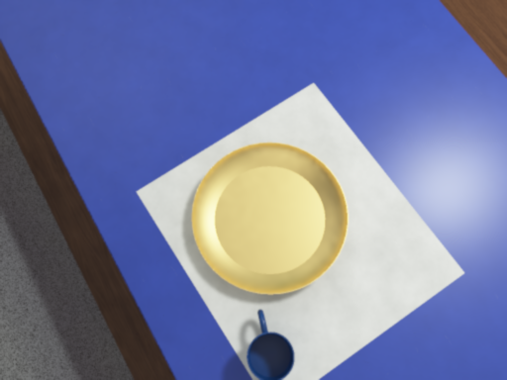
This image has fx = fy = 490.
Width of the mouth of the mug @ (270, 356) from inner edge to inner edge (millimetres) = 69
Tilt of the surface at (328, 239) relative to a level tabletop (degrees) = 26
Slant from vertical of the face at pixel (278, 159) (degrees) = 63
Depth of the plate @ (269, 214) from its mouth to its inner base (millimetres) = 28
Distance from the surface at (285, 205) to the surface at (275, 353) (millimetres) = 256
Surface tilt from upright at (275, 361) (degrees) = 90
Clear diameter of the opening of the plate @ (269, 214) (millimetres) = 270
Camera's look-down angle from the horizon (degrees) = 73
